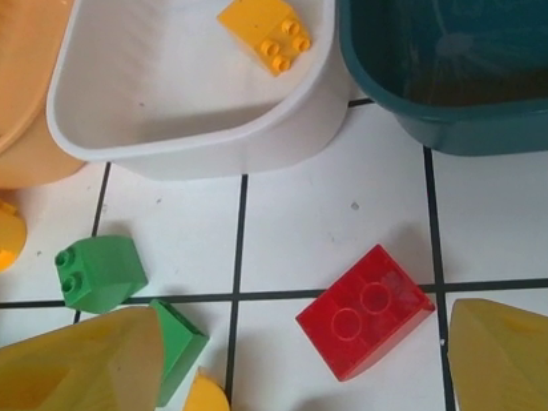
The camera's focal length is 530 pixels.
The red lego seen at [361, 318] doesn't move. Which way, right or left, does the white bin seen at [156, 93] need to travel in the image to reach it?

right

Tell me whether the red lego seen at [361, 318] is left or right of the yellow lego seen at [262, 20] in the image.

right

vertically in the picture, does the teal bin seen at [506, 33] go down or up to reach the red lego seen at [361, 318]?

down

